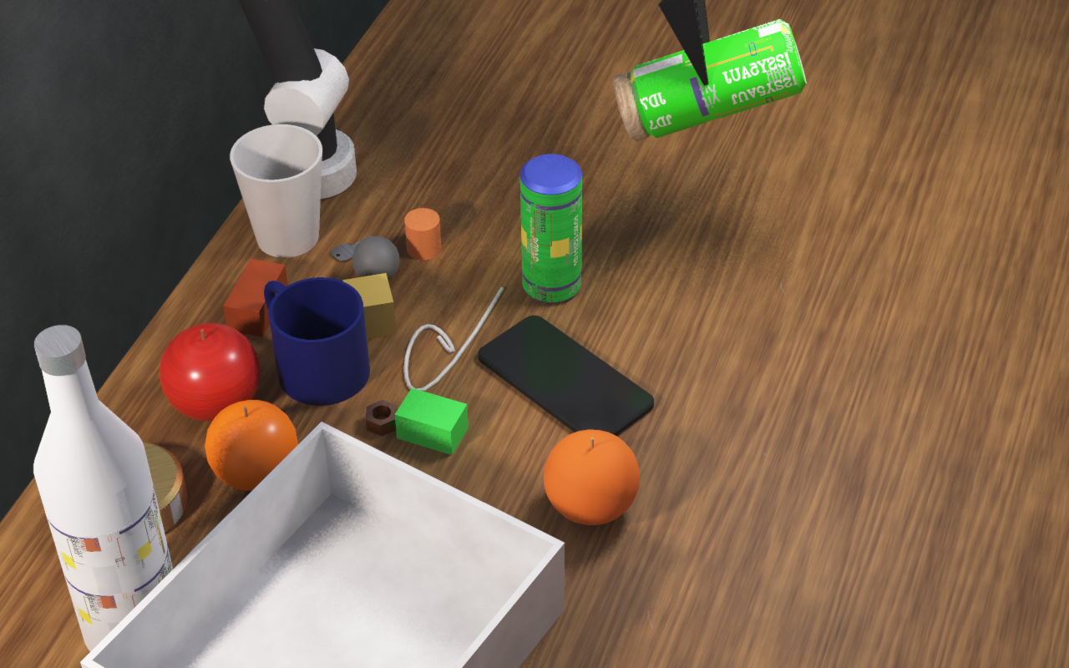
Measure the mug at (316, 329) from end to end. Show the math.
Actual size ≈ 10.9 cm
Endpoints: (311, 278), (324, 405)
Size in pixels = √((324 − 311)² + (405 − 278)²) = 128 px
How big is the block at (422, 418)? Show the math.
Actual size ≈ 5.8 cm
Endpoints: (398, 411), (465, 431)
Size in pixels = √((465 − 398)² + (431 − 411)²) = 70 px
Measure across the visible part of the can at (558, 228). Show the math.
Actual size ≈ 5.2 cm
Endpoints: (521, 228), (581, 228)
Size in pixels = 581 − 521 = 60 px
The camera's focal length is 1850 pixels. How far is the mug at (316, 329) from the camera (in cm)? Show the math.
Distance from the camera = focal length × actual size / size in pixels = 1850 × 10.9 / 128 = 157.5 cm
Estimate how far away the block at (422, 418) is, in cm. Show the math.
Distance from the camera = focal length × actual size / size in pixels = 1850 × 5.8 / 70 = 153.3 cm
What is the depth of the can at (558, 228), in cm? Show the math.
Distance from the camera = focal length × actual size / size in pixels = 1850 × 5.2 / 60 = 160.3 cm
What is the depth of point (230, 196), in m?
2.47
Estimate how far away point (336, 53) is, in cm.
269.4
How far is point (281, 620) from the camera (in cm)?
140.5
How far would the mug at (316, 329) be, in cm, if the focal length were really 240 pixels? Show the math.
Distance from the camera = focal length × actual size / size in pixels = 240 × 10.9 / 128 = 20.4 cm
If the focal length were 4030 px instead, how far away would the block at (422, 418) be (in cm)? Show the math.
Distance from the camera = focal length × actual size / size in pixels = 4030 × 5.8 / 70 = 333.9 cm
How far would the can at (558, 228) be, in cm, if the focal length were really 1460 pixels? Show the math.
Distance from the camera = focal length × actual size / size in pixels = 1460 × 5.2 / 60 = 126.5 cm
